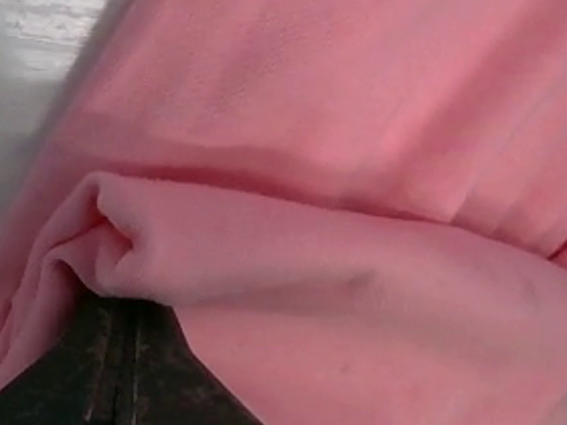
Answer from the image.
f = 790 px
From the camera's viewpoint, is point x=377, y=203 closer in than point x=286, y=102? No
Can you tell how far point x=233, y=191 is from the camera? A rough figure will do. The depth is 6 inches.
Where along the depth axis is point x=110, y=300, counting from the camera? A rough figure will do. It's roughly 5 inches from the lens.
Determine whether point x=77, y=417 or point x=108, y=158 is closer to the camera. I'd say point x=77, y=417.
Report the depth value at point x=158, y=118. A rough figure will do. The camera is 5 inches from point x=158, y=118.
